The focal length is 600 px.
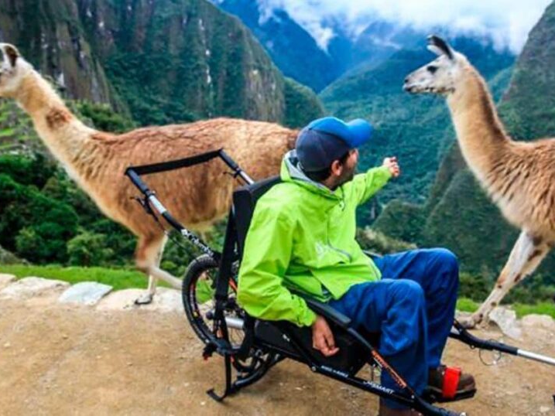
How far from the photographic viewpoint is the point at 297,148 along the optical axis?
2825mm

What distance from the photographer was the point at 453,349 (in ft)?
14.0

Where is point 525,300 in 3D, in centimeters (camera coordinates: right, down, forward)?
(782, 292, 1860)

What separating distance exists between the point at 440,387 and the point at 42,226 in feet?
79.9

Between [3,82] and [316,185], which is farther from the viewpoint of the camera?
[3,82]

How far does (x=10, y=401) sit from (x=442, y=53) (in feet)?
14.5

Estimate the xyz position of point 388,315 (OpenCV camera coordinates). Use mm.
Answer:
(507, 490, 2729)

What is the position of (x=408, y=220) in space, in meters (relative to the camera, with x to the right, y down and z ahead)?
(13.17, 1.28, 59.94)

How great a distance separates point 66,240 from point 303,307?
24.6 metres

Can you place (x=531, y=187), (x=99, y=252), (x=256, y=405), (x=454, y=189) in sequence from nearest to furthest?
(x=256, y=405) → (x=531, y=187) → (x=99, y=252) → (x=454, y=189)

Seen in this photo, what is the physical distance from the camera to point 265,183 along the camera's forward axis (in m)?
3.28

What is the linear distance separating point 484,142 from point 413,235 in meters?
54.8

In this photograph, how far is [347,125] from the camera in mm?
2897

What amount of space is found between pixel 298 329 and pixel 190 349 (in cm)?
168

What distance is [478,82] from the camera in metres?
5.24

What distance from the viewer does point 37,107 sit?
581 cm

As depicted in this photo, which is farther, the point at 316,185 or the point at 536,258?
the point at 536,258

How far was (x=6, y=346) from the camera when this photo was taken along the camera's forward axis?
4.48 meters

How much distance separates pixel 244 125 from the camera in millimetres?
5192

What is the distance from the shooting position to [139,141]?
5.30 m

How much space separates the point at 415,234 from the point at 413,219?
2399 millimetres

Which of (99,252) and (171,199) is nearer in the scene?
(171,199)

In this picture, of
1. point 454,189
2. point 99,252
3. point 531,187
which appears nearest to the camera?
point 531,187
